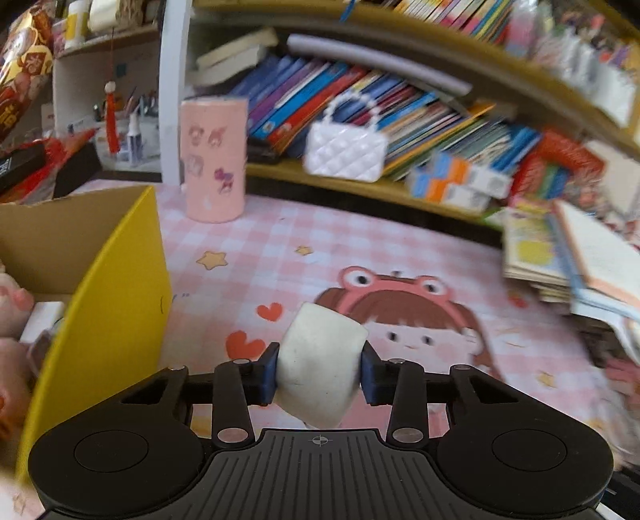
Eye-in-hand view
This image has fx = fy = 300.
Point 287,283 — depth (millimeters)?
I'd estimate 312 mm.

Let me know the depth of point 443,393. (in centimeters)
Estimated at 8.8 cm.

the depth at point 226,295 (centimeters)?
Point 226,295 sits about 28.2 cm away.

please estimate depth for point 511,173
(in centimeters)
Somewhere near 46.4 cm.

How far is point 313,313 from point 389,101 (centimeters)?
About 42.8 cm.

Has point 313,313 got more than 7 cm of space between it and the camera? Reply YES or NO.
YES

